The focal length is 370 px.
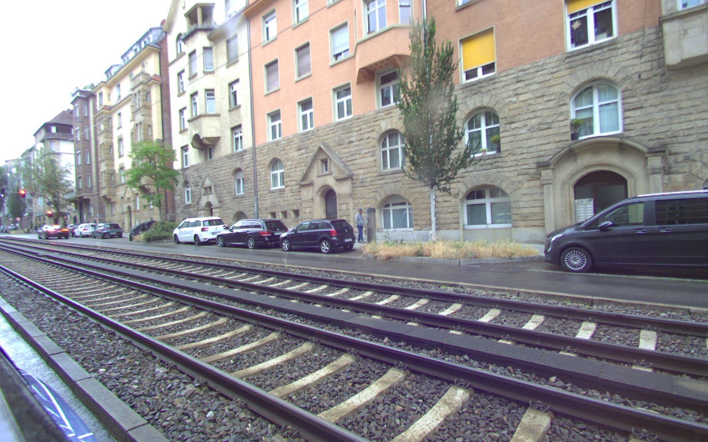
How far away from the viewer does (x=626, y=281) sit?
27.4 ft

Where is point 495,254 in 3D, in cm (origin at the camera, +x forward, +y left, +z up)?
(1172, -445, -102)

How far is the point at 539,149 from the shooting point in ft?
46.9

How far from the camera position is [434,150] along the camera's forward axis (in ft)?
43.7

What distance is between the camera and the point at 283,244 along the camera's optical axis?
56.3 ft

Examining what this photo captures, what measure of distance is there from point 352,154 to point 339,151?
3.38 feet

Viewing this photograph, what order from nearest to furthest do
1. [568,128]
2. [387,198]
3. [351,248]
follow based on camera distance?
[568,128]
[351,248]
[387,198]

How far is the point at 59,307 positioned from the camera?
22.9ft

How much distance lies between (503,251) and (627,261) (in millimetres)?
3481

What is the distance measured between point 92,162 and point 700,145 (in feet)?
201

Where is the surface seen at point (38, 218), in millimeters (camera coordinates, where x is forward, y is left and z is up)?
(73663, 63660, 449)

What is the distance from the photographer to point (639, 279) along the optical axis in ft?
28.2

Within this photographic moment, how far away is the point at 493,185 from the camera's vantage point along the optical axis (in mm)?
15929

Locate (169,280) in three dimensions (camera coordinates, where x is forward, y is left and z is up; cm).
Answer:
(933, 469, -146)

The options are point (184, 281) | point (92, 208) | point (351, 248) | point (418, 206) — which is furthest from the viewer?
point (92, 208)

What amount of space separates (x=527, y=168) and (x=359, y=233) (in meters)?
7.98

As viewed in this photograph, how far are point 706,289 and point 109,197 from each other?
52.1m

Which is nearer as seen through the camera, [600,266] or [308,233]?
[600,266]

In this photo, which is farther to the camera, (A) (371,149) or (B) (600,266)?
(A) (371,149)

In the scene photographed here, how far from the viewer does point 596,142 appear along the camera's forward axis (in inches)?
513

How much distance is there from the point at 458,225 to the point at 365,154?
6338mm

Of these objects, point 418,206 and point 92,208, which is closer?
point 418,206

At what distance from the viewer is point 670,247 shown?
8314 millimetres
